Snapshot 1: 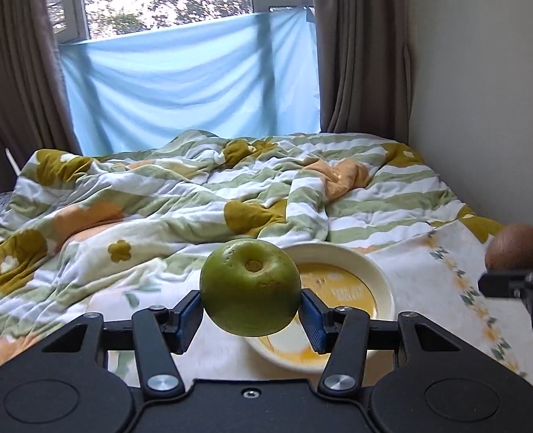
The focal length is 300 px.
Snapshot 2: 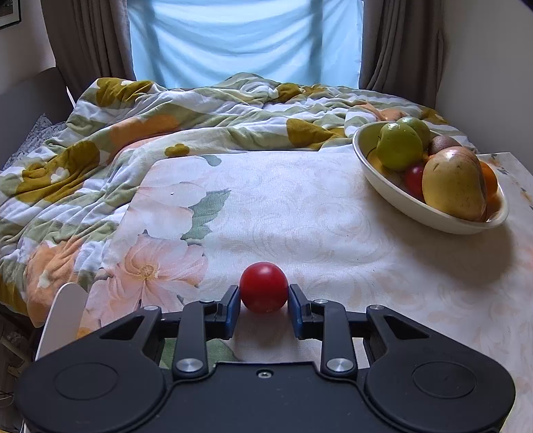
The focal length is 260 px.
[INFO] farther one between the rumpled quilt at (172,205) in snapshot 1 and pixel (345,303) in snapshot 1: The rumpled quilt at (172,205) in snapshot 1
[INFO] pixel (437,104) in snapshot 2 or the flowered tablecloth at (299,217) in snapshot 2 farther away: Pixel (437,104) in snapshot 2
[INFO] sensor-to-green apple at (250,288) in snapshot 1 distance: 12.0 cm
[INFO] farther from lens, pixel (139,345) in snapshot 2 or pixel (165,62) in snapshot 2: Pixel (165,62) in snapshot 2
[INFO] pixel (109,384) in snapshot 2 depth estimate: 4.3 cm
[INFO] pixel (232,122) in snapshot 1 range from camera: 146.0 cm
